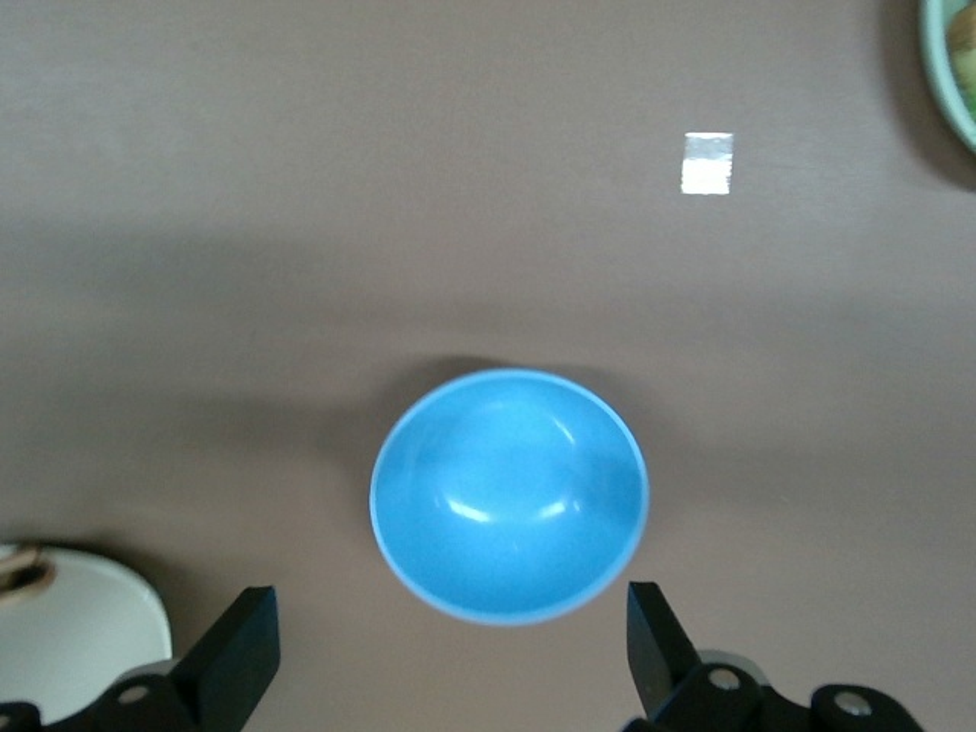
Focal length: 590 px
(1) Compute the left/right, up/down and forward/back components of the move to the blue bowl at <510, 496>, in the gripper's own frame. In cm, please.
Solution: 2.0cm right / 2.4cm down / 17.2cm forward.
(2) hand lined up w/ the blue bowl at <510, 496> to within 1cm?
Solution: No.
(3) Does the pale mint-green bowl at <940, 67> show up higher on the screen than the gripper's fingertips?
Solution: Yes.
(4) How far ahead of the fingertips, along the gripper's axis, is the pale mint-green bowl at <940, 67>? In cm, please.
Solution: Roughly 12.4cm.
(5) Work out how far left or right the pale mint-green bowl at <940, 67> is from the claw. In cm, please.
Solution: 21.6cm right.
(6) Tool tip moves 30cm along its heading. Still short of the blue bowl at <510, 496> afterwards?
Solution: No.
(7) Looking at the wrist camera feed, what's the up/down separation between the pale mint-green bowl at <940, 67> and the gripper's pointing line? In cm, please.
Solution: 19.3cm up.
